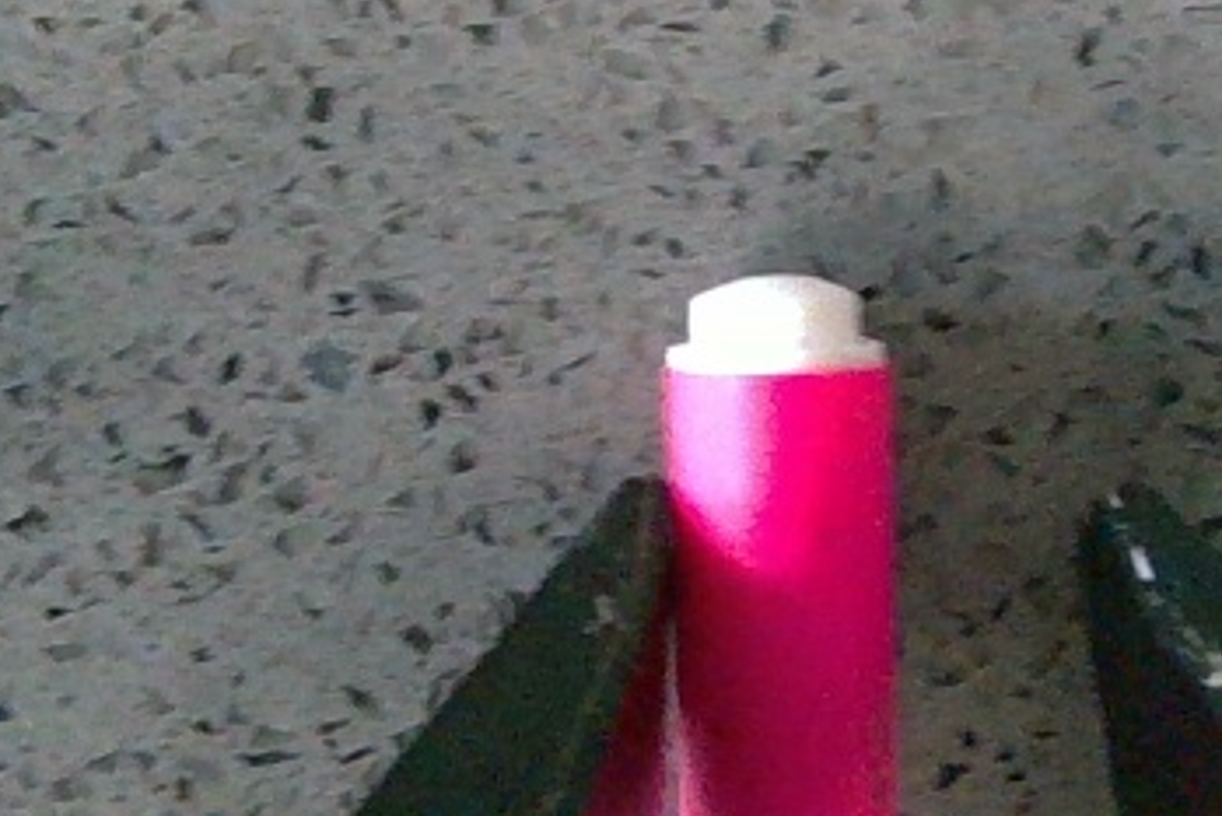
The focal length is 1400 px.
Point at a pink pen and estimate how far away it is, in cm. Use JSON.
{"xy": [779, 386], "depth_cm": 8.7}
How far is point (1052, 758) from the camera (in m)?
0.101
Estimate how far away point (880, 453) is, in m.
0.090
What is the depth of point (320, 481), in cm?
10.3
